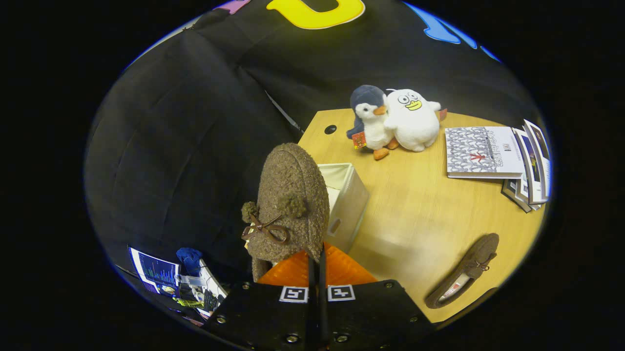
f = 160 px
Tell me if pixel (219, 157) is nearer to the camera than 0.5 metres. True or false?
False
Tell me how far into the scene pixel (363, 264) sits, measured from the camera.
Around 0.341 metres
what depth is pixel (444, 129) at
Around 0.369 metres
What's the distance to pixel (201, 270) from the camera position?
Around 0.664 metres
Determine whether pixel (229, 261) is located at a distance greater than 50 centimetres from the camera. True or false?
True
